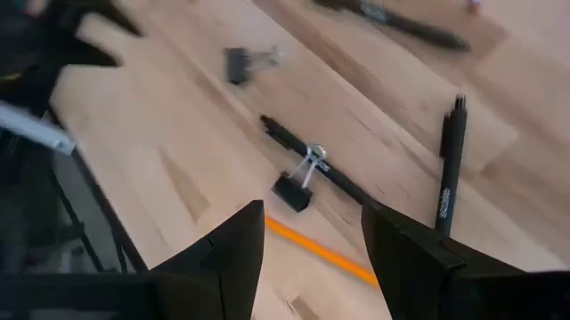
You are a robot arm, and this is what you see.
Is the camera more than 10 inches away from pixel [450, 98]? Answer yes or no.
No.

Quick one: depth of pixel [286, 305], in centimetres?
Somewhere near 25.8 centimetres.

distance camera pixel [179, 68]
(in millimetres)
About 319 millimetres.

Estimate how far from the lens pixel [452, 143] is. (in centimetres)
It's 19.2 centimetres away.

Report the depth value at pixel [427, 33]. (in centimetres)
The camera is 20.1 centimetres from pixel [427, 33].

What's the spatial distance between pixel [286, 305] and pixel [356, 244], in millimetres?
Roughly 90 millimetres in a straight line.

